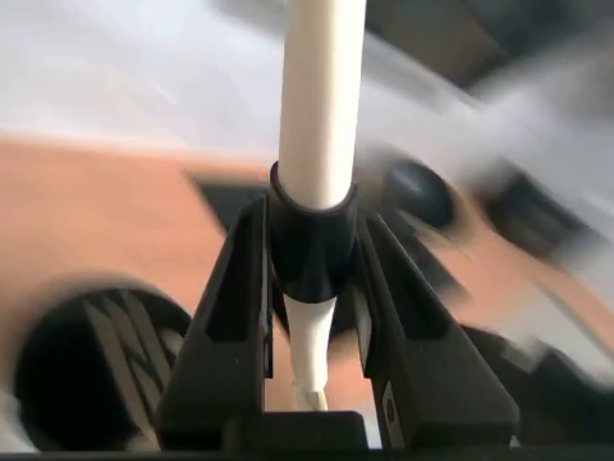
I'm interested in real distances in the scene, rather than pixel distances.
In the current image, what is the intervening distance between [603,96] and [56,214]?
118.2 centimetres

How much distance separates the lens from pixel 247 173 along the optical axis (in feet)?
3.201

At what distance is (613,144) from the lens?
1076mm

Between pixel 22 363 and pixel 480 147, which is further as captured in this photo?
pixel 480 147

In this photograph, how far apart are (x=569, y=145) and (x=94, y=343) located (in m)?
1.241

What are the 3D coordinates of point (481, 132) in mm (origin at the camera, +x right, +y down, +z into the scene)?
(447, -252, 1101)

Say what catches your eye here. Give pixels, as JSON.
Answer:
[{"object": "handle", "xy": [320, 104]}]

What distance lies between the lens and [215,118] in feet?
2.615

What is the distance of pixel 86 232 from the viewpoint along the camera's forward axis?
574 mm

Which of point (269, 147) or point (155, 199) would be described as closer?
point (155, 199)

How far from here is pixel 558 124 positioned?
1.118 m

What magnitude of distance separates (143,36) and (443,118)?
68.8cm

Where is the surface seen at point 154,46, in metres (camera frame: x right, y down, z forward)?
(-0.231, -0.276, 0.609)

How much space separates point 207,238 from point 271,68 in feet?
1.100

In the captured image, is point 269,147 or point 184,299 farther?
point 269,147

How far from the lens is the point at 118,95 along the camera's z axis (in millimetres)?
643

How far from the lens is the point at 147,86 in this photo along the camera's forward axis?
0.660 m

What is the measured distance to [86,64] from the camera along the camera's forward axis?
0.575m
